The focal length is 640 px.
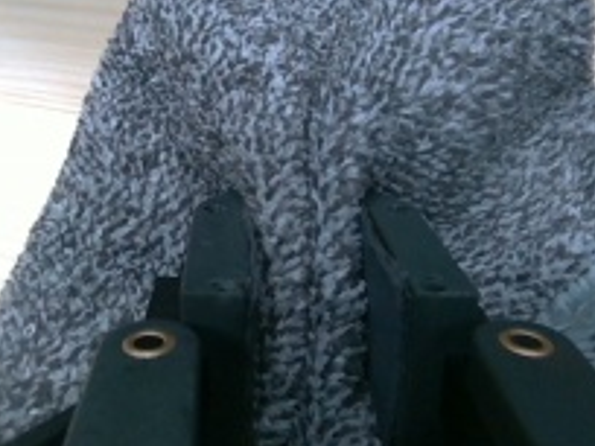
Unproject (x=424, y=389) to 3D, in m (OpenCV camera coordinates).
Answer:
(0.015, 0.020, 0.077)

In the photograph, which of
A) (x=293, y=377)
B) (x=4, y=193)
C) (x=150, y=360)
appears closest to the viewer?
(x=150, y=360)

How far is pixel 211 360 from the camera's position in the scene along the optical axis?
7.3 centimetres

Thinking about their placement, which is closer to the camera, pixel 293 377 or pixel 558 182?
pixel 293 377

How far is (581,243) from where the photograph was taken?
0.098m

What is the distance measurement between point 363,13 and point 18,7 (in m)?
0.115

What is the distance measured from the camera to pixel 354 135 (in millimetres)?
97

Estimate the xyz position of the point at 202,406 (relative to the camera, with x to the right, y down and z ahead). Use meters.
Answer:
(-0.010, 0.019, 0.064)

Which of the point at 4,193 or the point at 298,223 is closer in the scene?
the point at 298,223

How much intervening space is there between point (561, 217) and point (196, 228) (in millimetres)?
56

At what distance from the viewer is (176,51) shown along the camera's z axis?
0.107 metres

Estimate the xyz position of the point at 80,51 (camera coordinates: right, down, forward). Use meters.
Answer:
(-0.059, -0.047, 0.167)

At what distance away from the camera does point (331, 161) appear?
3.76 inches

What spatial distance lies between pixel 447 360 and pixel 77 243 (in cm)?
6.5

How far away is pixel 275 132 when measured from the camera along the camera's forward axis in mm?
94

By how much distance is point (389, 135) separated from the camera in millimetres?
98

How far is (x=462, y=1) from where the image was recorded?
10.7 centimetres

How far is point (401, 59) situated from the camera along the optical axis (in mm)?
102

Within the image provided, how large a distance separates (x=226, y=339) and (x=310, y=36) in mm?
56

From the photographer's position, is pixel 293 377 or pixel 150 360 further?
pixel 293 377

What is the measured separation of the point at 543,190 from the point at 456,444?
0.159ft

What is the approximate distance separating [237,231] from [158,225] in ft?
0.076

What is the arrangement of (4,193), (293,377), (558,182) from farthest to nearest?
(4,193) → (558,182) → (293,377)
